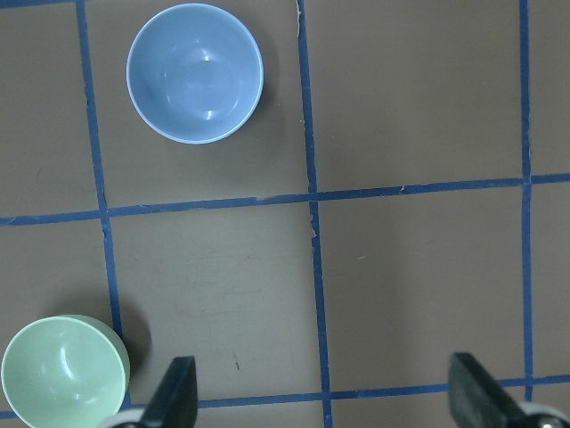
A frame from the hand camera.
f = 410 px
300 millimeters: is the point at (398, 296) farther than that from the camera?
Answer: yes
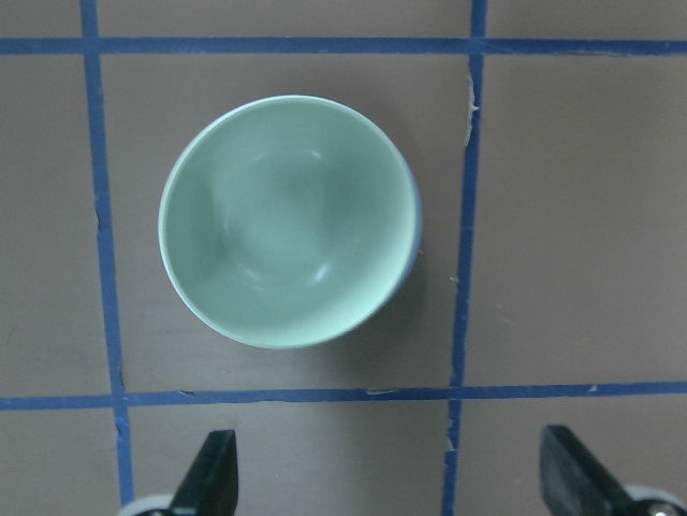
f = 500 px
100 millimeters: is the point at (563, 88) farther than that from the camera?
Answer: yes
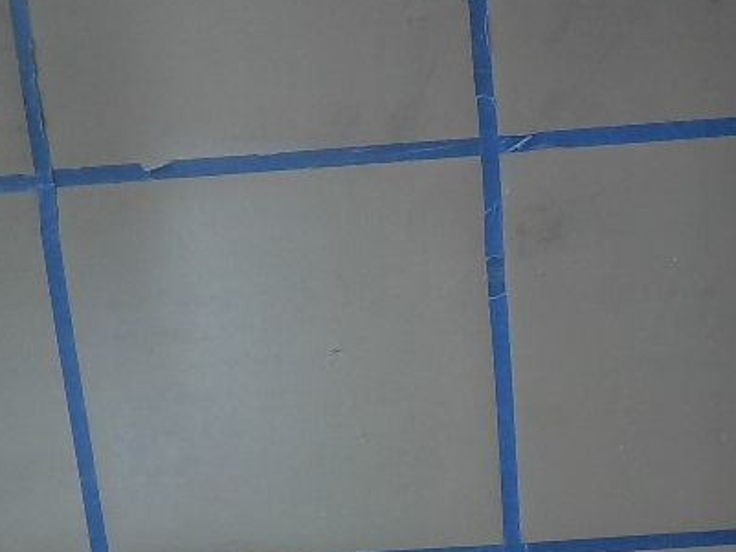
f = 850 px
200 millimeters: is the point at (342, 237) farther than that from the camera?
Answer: yes
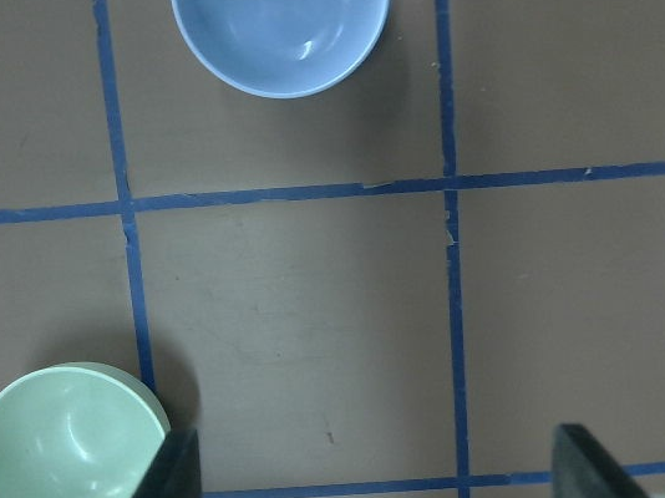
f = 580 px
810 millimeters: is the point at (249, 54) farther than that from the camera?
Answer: no
